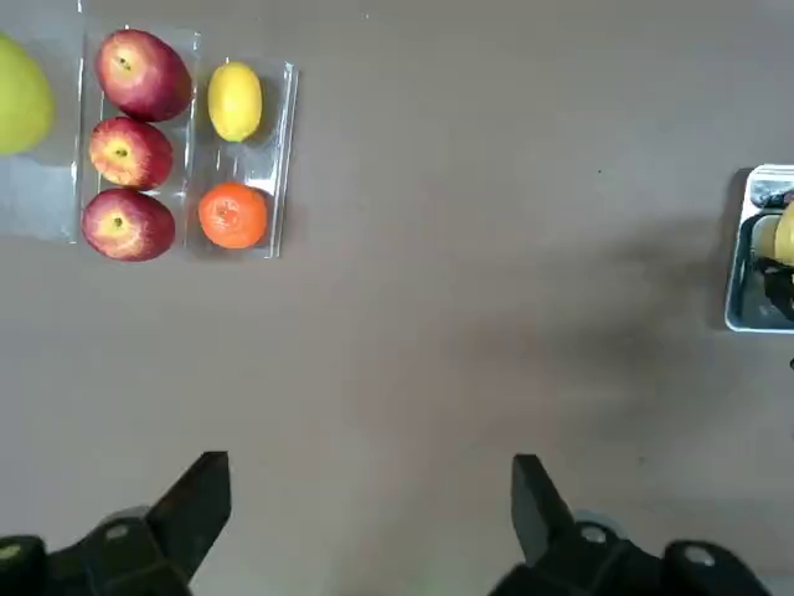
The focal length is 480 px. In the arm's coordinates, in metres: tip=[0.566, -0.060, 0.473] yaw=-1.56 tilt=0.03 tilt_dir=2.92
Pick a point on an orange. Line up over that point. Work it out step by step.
Orange: at (232, 211)
Where the gripper would land: (401, 287)
Offset right in the image ≈ -0.183 m
Offset up in the image ≈ 0.096 m
Image right, in the arm's axes = (cos(yaw), sin(yaw)) = (cos(-1.56), sin(-1.56)) = (0.011, -1.000)
Image up, in the arm's axes = (-sin(yaw), cos(yaw)) = (1.000, 0.011)
Move = offset right × image right + offset up × image up = -0.183 × (0.011, -1.000) + 0.096 × (1.000, 0.011) = (0.094, 0.184) m
Goal = tip + move = (0.566, -0.060) + (0.094, 0.184) = (0.660, 0.124) m
Length of the move = √(0.094² + 0.184²) = 0.207 m
Lined up before the move (within 0.02 m)? 0.207 ≥ 0.02, so no
